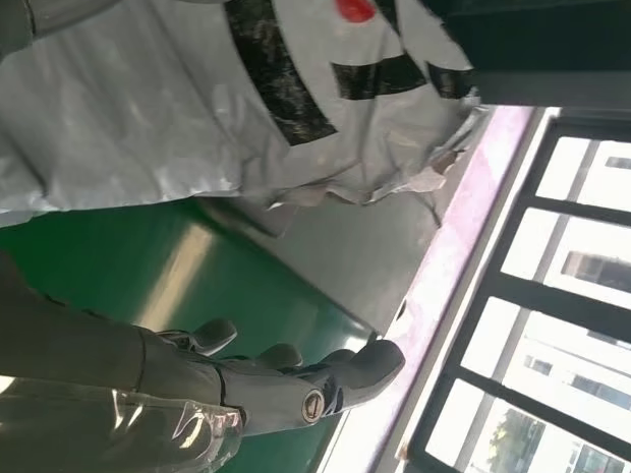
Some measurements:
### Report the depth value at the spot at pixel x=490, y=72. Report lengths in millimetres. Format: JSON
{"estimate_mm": 307}

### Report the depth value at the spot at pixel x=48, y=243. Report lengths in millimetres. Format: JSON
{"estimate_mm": 310}

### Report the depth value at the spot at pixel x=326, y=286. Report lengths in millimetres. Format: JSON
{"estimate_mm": 531}

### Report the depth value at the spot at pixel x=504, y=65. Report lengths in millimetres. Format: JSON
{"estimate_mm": 300}

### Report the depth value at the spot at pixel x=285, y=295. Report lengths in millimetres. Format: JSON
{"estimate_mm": 520}

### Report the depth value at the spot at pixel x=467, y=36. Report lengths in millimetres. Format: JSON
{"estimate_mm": 324}

